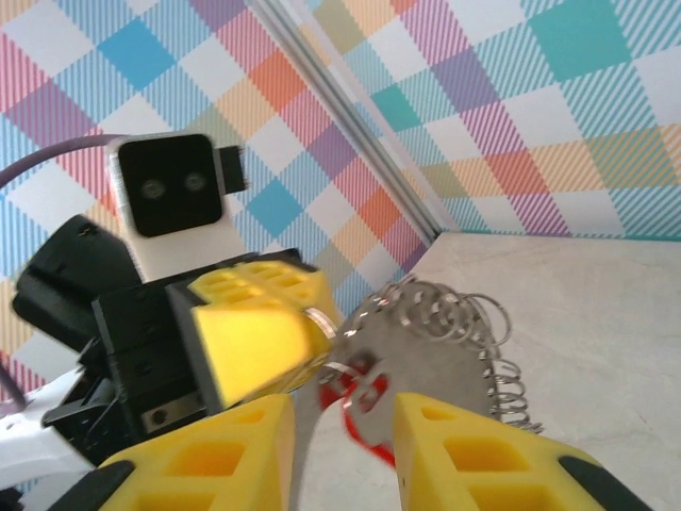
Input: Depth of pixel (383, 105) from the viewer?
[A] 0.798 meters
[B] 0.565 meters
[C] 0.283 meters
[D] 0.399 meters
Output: A
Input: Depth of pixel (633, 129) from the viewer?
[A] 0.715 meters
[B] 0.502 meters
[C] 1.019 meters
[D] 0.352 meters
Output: B
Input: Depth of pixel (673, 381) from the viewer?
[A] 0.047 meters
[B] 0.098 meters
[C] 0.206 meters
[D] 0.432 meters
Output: D
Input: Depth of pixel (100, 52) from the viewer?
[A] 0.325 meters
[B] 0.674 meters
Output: B
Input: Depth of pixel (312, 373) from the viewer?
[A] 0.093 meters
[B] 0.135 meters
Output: B
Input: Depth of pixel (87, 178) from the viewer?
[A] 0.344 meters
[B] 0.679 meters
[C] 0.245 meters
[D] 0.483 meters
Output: B
